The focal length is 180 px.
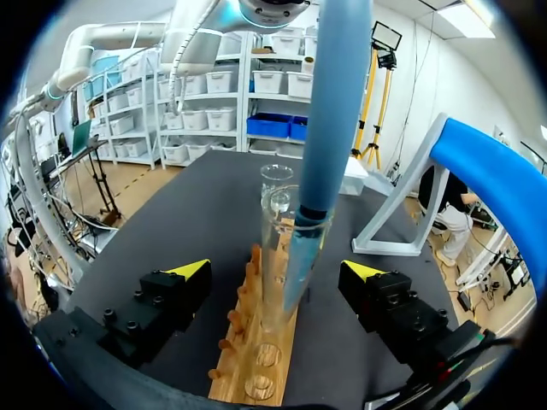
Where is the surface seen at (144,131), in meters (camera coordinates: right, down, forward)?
(-1.904, -0.969, 1.924)

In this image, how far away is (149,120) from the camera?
2.138 metres

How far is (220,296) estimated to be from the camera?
21.4cm

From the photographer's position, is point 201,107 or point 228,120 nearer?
point 228,120

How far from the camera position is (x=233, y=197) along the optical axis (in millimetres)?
409

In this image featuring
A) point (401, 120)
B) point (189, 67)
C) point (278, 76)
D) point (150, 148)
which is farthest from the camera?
point (150, 148)

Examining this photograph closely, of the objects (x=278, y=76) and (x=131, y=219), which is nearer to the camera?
(x=131, y=219)

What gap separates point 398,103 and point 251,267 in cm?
251.3

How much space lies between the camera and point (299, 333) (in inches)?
7.04

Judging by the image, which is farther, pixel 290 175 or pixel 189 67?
pixel 290 175

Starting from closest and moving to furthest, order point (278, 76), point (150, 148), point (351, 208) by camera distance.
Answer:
point (351, 208), point (278, 76), point (150, 148)

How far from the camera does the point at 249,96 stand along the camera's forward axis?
5.041ft

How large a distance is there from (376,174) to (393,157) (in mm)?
2054

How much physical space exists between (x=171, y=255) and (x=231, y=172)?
310 millimetres

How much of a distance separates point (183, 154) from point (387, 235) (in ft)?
7.457

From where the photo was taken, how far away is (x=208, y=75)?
55.74 inches

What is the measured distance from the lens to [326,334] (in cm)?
17.7

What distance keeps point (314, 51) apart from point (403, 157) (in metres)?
1.834

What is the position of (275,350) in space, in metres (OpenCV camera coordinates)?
(-0.001, 0.115, 0.101)

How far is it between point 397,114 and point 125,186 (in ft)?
11.949

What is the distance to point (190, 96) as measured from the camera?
157.4 centimetres

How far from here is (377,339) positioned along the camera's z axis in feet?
0.526

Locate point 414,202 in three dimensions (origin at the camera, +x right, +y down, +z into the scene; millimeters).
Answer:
(1918, 43, 1979)
